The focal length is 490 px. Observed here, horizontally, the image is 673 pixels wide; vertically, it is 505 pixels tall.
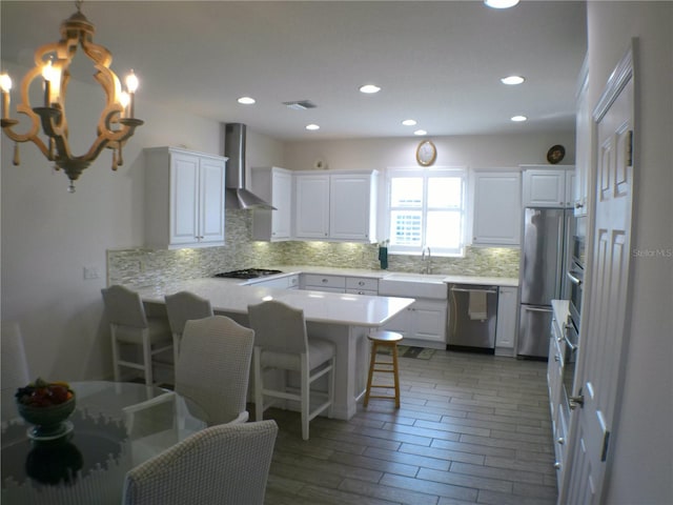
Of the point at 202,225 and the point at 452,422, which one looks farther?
the point at 202,225

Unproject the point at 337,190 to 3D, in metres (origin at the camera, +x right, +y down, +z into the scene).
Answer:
(0.01, -0.83, 6.64)

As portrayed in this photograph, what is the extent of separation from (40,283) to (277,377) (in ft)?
6.47

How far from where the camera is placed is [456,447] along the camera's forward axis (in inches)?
133

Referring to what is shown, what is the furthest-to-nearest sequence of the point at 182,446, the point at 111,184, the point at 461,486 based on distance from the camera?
1. the point at 111,184
2. the point at 461,486
3. the point at 182,446

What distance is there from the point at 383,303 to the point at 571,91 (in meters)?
2.33

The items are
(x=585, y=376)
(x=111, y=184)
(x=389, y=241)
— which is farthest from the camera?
(x=389, y=241)

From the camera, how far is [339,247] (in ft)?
23.0

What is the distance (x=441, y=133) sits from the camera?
6199 mm

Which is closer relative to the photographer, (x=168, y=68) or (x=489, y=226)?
(x=168, y=68)

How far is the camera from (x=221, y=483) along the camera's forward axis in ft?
4.32

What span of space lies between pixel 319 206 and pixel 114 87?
4.65 metres

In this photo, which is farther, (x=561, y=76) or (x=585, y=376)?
(x=561, y=76)

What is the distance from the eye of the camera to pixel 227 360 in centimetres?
253

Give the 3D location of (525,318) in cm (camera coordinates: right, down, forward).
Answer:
(214, 74, 559)

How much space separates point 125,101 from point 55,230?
220 centimetres

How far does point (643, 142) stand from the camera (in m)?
1.15

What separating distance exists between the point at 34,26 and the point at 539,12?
2.86 m

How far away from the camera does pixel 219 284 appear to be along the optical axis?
506 cm

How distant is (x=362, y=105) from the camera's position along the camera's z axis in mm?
4746

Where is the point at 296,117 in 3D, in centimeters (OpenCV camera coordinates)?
(-44, -147, 536)

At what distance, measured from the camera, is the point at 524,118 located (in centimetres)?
517

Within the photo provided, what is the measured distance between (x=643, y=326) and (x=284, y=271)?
5.41 m
